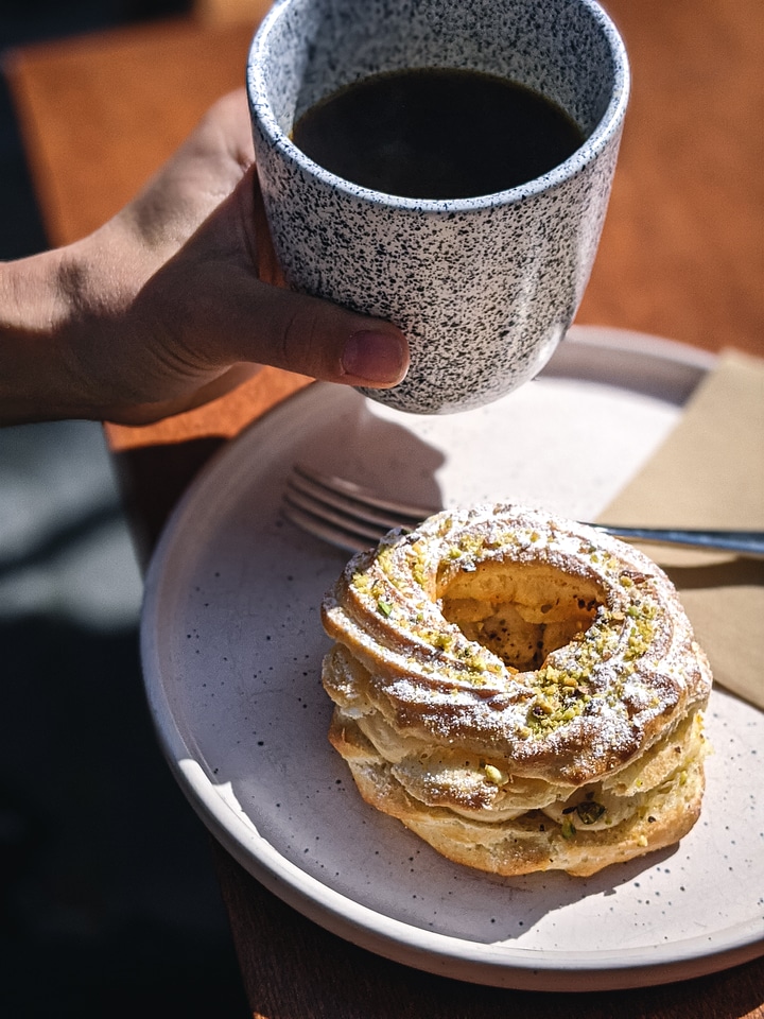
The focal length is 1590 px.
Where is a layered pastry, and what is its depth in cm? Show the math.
Position in the image: (517, 690)
Edge pixels: (342, 575), (698, 811)
Size in the image = √((698 - 342)² + (811 - 575)²) = 427 px
Real size ≈ 9.6 cm
Distance = focal length × real size / size in the image = 1590 × 9.6 / 427 = 35.7 cm
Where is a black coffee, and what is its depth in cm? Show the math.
Position in the image: (437, 134)
Edge pixels: (293, 132), (582, 136)
Size in the image = √((582 - 293)² + (136 - 132)²) = 289 px
Real size ≈ 6.8 cm
Distance = focal length × real size / size in the image = 1590 × 6.8 / 289 = 37.4 cm
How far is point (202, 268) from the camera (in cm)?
40.6
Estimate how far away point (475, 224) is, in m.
0.336
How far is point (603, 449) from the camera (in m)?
0.448
